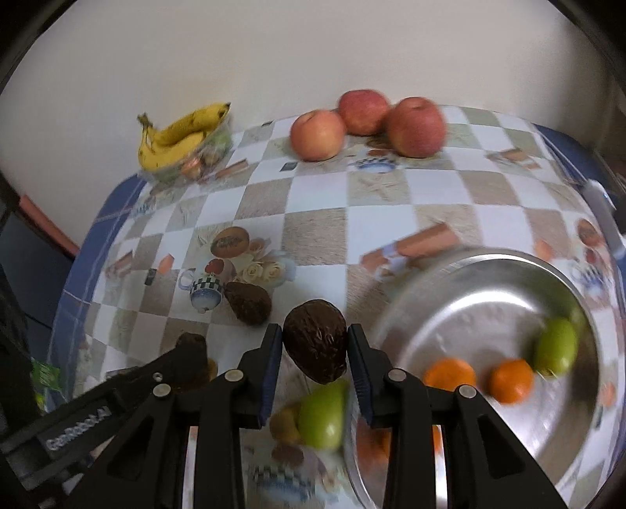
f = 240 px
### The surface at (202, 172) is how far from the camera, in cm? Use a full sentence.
The camera is separated from the surface at (202, 172) by 34.8 cm.

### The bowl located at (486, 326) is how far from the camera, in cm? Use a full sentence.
The camera is separated from the bowl located at (486, 326) by 14.9 cm.

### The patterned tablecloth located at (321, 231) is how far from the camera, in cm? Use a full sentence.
The camera is separated from the patterned tablecloth located at (321, 231) by 22.5 cm.

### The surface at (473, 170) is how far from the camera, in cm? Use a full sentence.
The camera is separated from the surface at (473, 170) by 21.5 cm.

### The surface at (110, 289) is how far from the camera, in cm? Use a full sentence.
The camera is separated from the surface at (110, 289) by 28.7 cm.

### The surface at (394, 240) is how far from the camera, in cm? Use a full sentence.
The camera is separated from the surface at (394, 240) by 20.1 cm.

